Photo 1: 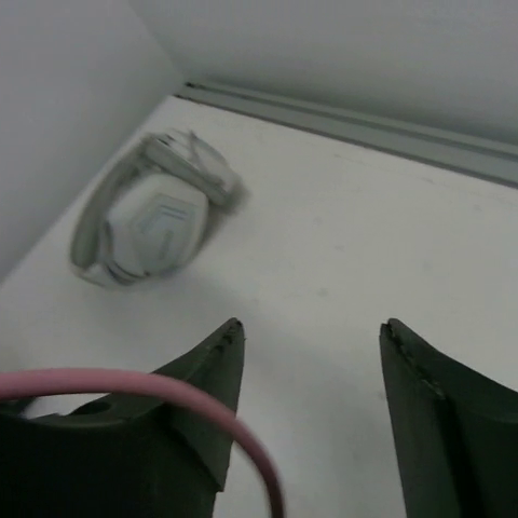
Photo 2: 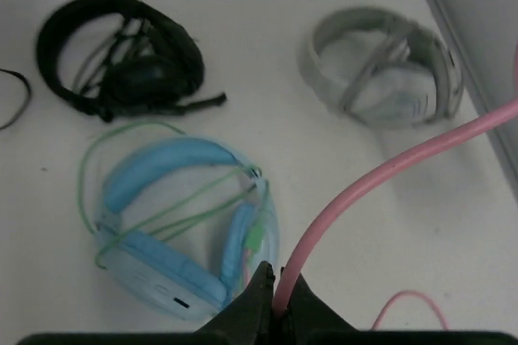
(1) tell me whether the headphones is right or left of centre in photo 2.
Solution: right
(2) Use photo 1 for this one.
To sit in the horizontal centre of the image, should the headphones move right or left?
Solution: right
